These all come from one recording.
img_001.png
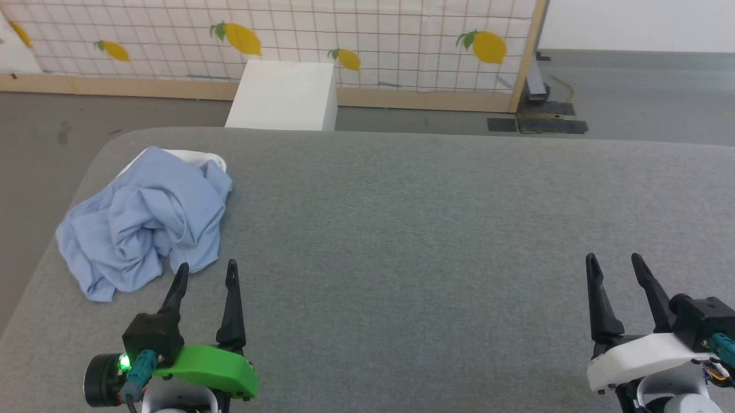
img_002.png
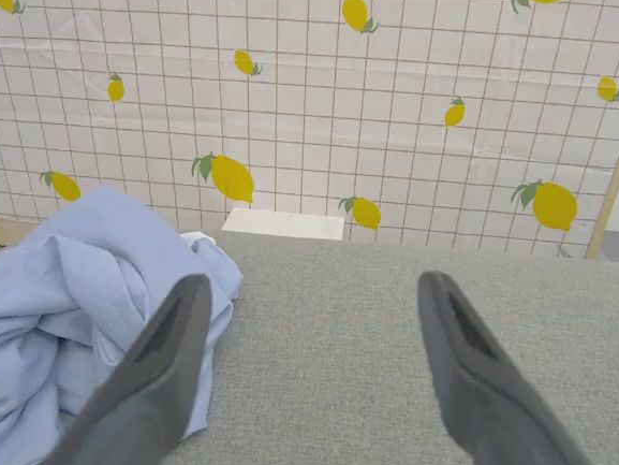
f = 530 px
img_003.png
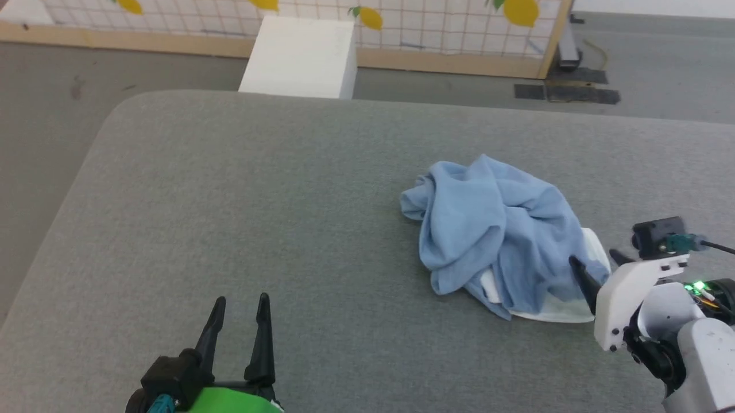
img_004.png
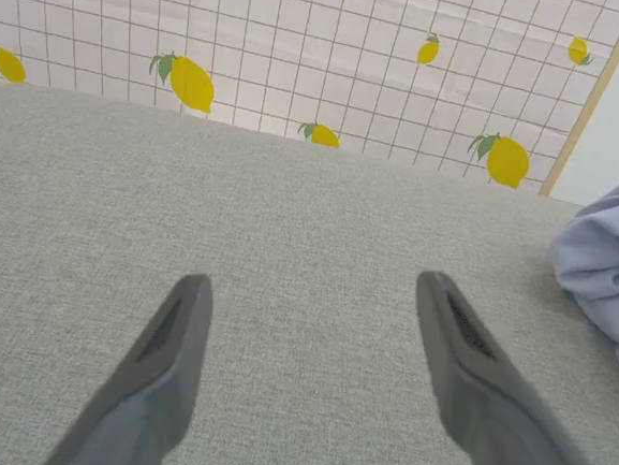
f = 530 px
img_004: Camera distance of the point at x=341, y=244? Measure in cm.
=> Around 31.5 centimetres
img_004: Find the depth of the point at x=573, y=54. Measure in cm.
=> Around 86.4 centimetres
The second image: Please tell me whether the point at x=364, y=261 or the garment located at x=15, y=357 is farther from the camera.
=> The point at x=364, y=261
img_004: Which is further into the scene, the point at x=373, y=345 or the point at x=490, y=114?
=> The point at x=490, y=114
